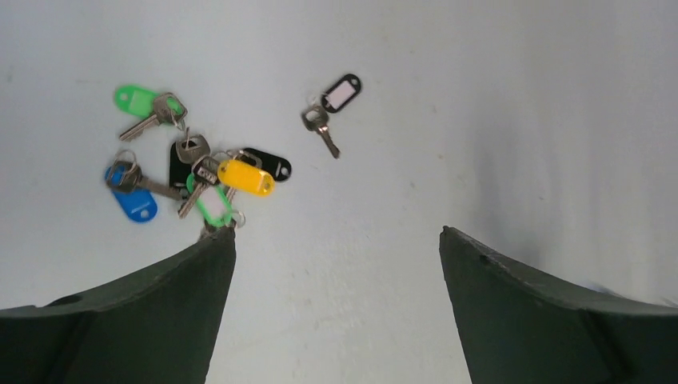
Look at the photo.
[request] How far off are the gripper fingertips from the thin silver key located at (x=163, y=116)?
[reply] 19.7 cm.
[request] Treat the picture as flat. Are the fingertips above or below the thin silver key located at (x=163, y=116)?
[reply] Below.
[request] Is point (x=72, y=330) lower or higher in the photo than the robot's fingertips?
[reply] Lower.
